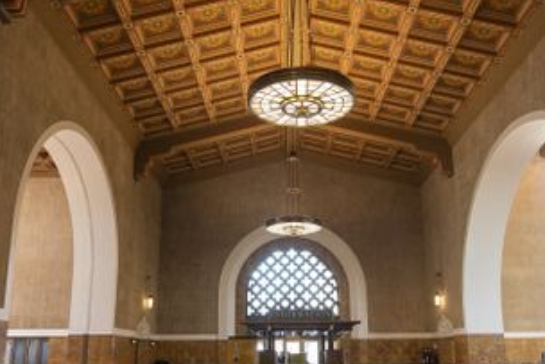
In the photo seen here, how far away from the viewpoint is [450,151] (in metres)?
15.2

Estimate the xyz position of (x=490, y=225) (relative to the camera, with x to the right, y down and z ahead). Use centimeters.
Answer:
(536, 109, 1334)

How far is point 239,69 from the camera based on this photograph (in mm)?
13465

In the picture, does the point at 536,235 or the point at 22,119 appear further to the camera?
the point at 536,235

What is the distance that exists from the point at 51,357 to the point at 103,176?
438 centimetres

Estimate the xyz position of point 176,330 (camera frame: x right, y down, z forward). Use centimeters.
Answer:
(-301, 476, 1727)

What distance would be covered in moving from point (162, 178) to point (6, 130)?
371 inches

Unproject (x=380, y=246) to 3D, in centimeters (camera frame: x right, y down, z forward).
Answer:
(360, 218, 1799)

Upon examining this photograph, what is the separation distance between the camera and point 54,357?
12661 mm

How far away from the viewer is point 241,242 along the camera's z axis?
18028mm

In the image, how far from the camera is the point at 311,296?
18.0 metres

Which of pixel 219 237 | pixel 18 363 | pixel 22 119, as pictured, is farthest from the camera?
pixel 219 237

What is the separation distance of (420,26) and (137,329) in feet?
34.9

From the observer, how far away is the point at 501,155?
1215cm

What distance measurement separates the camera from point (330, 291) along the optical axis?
18.1 meters

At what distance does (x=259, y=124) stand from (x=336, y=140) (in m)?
2.66

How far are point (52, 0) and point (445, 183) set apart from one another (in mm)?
10839

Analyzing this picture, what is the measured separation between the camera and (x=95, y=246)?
13156mm

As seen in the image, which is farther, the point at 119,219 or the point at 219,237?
the point at 219,237

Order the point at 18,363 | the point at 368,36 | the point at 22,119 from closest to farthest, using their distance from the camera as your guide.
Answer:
the point at 22,119
the point at 368,36
the point at 18,363

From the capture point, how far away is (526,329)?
15.1 meters

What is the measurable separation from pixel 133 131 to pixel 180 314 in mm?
6105

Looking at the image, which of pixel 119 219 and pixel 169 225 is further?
pixel 169 225
